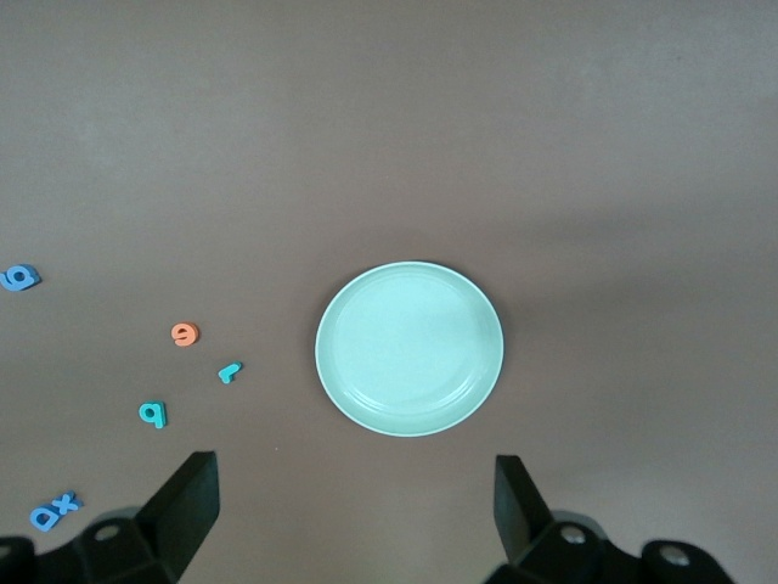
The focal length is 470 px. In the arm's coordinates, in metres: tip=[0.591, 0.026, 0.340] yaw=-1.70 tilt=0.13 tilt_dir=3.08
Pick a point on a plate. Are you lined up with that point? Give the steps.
Plate: pixel (409, 337)
Spot straight below the gripper: (374, 274)
Gap right in the picture ≈ 0.035 m
Gap up in the picture ≈ -0.074 m
Picture right, in the arm's axes = (cos(yaw), sin(yaw)) = (cos(-1.70), sin(-1.70)) = (-0.129, -0.992)
Picture up, in the arm's axes = (-sin(yaw), cos(yaw)) = (0.992, -0.129)
Move = gap right * picture right + gap up * picture up = 0.035 * (-0.129, -0.992) + (-0.074) * (0.992, -0.129) = (-0.078, -0.025) m
Target = tip + move = (0.591, 0.026) + (-0.078, -0.025) = (0.513, 0.001) m
Length of the move = sqrt((-0.078)^2 + (-0.025)^2) = 0.082 m
Lined up (within 0.02 m)? 0.082 >= 0.02, so no
